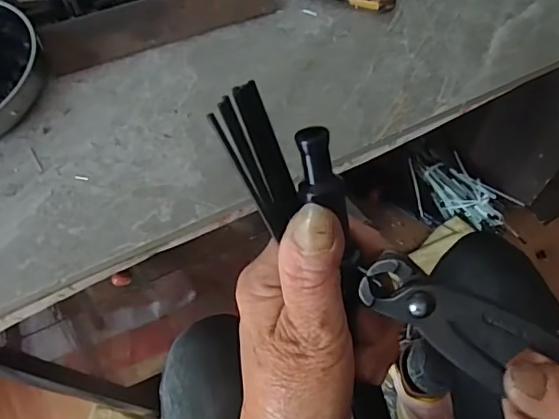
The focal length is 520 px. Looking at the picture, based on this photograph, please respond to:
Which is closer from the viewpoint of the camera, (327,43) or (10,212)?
(10,212)

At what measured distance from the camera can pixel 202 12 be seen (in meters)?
0.428

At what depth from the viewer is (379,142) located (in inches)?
14.56

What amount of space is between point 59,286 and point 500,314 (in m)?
0.270

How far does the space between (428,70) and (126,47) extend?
9.52 inches

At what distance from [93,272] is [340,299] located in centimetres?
20.1

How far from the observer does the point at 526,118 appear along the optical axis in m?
0.921

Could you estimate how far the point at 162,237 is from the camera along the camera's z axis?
13.80 inches

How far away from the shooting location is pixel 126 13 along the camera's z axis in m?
0.422

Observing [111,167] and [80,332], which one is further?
[80,332]

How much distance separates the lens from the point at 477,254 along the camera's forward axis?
542 mm

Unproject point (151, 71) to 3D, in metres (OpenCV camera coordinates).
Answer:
(-0.101, -0.110, 0.417)

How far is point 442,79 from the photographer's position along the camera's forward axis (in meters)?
0.387

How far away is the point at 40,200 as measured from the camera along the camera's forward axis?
0.369 metres

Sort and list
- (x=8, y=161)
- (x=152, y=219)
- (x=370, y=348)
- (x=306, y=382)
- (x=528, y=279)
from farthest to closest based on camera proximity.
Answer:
(x=528, y=279)
(x=8, y=161)
(x=152, y=219)
(x=370, y=348)
(x=306, y=382)

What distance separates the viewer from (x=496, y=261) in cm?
53.2

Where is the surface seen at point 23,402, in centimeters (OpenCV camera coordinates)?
(-53.0, 40.0, 110.5)

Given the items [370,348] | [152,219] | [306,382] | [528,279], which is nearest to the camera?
[306,382]

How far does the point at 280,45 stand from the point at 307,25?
0.100ft

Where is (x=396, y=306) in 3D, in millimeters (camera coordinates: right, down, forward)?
(49, 41, 217)

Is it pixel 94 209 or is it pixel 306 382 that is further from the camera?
pixel 94 209

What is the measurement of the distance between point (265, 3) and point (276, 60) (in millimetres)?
60

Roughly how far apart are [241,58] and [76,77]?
0.437 ft
